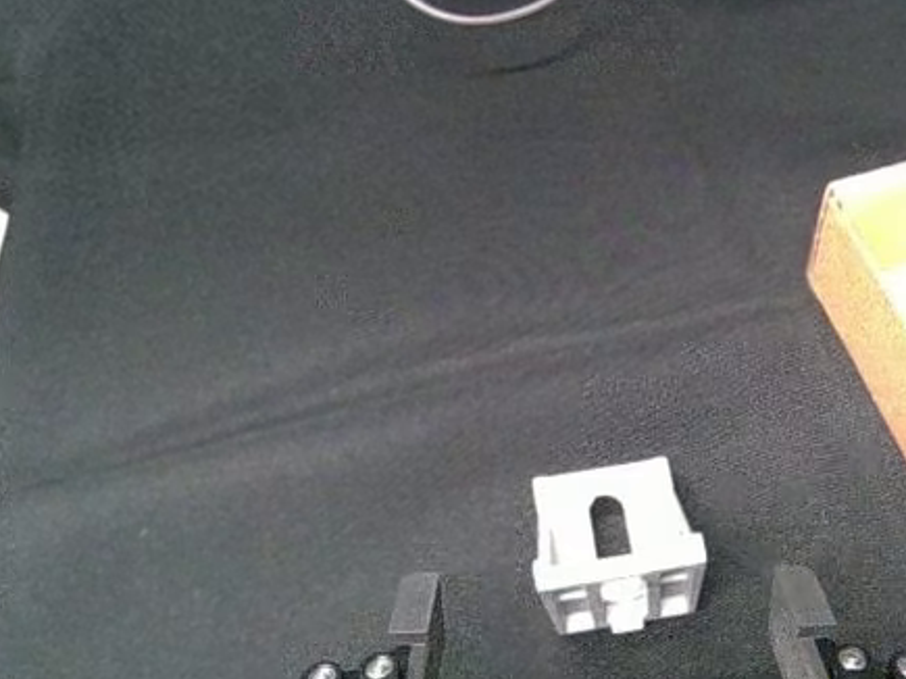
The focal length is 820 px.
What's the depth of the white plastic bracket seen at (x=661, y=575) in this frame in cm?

16.9

